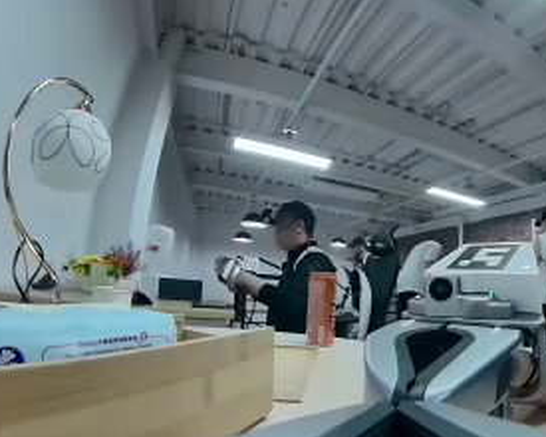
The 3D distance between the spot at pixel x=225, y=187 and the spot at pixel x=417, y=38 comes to 367.6 centimetres.
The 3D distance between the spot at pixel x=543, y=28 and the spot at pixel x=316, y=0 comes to 170.4 centimetres.
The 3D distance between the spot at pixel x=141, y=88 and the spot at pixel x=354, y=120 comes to 190.5 centimetres.
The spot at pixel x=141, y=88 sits 243.6 centimetres from the camera.
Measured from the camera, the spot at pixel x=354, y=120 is 292.7 centimetres away.
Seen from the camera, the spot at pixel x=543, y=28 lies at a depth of 146.8 centimetres.
